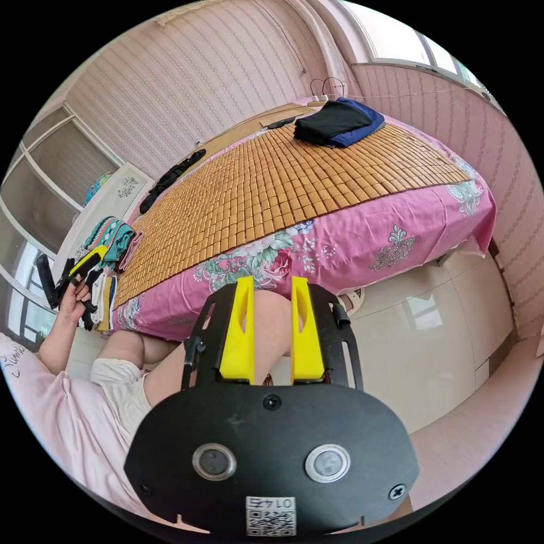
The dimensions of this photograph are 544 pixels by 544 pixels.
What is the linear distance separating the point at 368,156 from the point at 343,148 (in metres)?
0.098

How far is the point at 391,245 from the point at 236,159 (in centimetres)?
82.8

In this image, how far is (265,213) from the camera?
403mm

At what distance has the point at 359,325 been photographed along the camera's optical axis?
675 millimetres

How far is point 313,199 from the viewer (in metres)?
0.360

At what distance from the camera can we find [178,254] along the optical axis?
51.3 centimetres

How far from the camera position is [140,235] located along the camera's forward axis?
31.36 inches

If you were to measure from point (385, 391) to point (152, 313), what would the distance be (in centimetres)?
103.8

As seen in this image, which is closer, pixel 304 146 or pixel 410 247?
pixel 410 247

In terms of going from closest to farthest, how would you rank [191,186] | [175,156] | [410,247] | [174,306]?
1. [410,247]
2. [174,306]
3. [191,186]
4. [175,156]

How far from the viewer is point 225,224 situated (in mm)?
455

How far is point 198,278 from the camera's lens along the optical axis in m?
0.417

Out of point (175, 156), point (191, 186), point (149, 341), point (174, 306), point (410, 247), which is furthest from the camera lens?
point (175, 156)

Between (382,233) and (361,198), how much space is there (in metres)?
0.097

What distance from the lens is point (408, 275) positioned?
2.130ft

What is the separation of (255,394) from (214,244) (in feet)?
1.451

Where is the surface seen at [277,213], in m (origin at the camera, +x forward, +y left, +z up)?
(0.386, -0.019, 0.160)

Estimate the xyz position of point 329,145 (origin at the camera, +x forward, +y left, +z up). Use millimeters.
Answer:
(434, -215, 475)

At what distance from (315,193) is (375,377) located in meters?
0.781

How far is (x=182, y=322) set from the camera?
49.0cm

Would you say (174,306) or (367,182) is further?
(174,306)

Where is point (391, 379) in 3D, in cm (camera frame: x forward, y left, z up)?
(50.6, -55.3, -46.8)

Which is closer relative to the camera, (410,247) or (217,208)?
(410,247)
